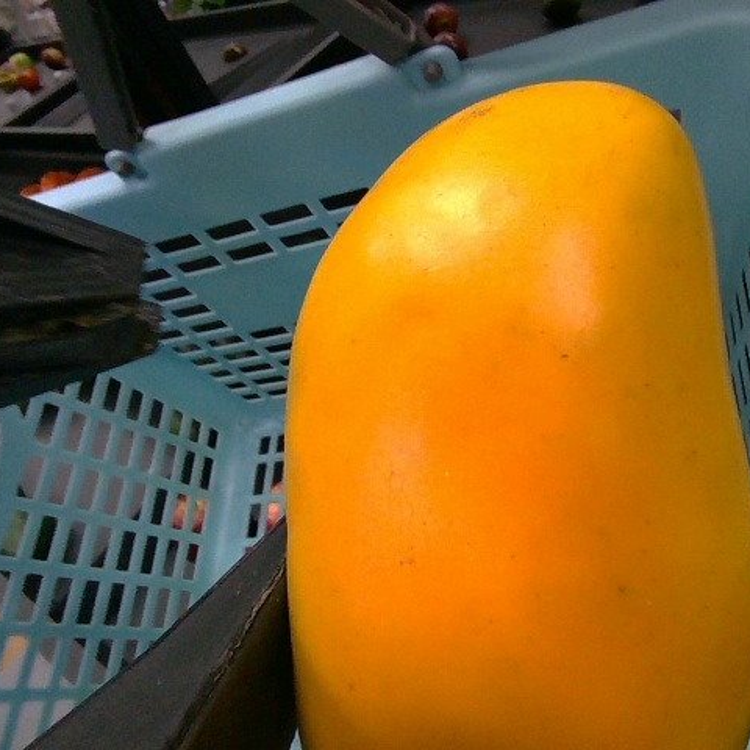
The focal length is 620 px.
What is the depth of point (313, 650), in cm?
6.8
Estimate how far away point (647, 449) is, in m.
0.064
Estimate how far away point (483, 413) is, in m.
0.063
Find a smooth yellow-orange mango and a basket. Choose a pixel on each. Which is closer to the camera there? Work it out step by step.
Smooth yellow-orange mango: pixel (527, 555), depth ≈ 6.1 cm
Basket: pixel (89, 553), depth ≈ 29.4 cm
Depths: 6.1 < 29.4
Answer: smooth yellow-orange mango
